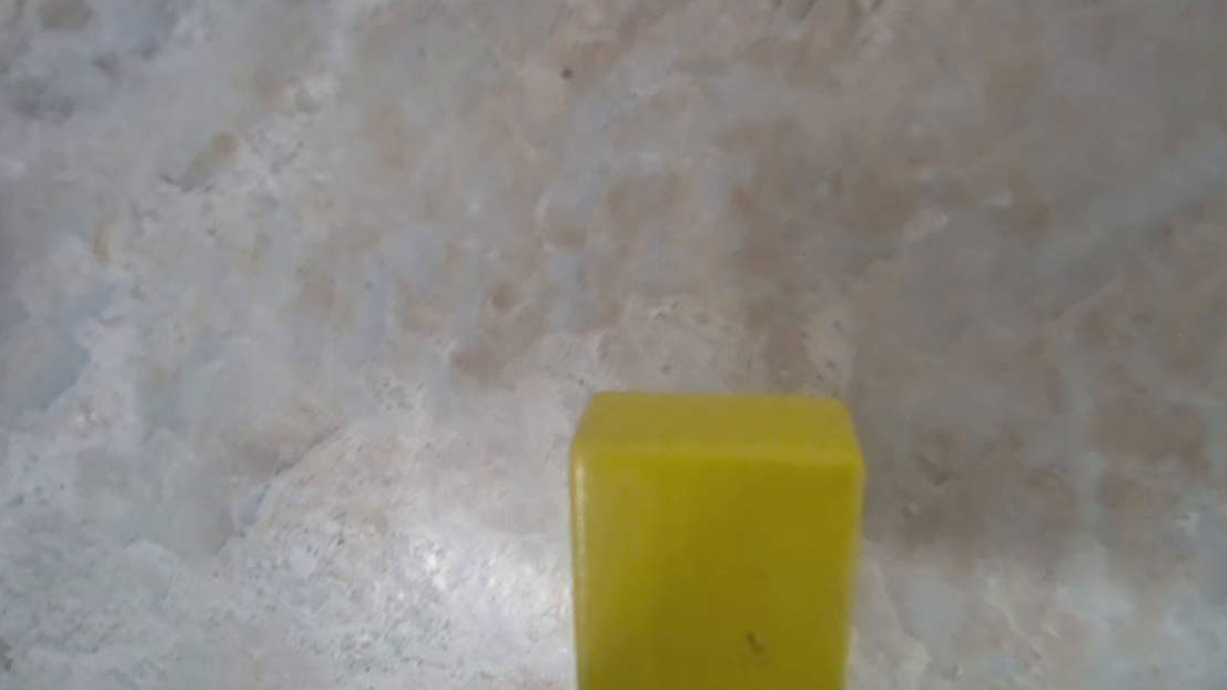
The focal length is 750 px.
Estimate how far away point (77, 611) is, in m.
0.140
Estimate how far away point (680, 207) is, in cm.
11.2
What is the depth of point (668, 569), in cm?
7.7
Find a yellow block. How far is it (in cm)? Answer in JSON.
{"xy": [717, 484], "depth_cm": 7.5}
